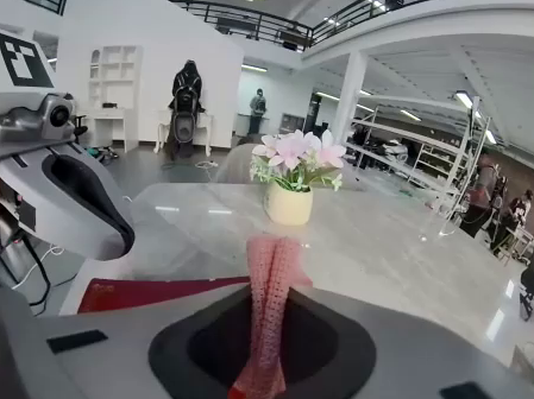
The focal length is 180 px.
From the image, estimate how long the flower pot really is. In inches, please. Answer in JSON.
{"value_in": 4.1}
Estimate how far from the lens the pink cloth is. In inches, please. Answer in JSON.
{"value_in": 3.7}
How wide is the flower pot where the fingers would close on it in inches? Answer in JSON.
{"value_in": 2.7}
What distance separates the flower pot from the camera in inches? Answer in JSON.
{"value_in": 14.5}
